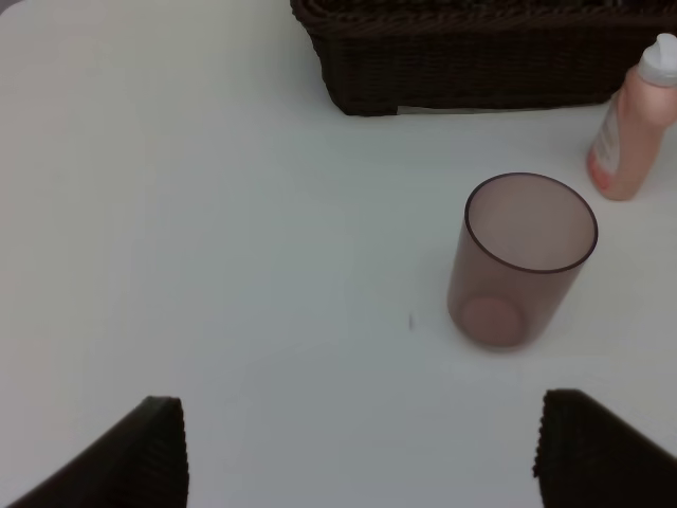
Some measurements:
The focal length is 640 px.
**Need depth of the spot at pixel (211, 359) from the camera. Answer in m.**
It's about 0.398 metres away.

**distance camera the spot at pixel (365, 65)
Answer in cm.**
47.6 centimetres.

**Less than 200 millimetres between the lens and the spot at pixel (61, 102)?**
no

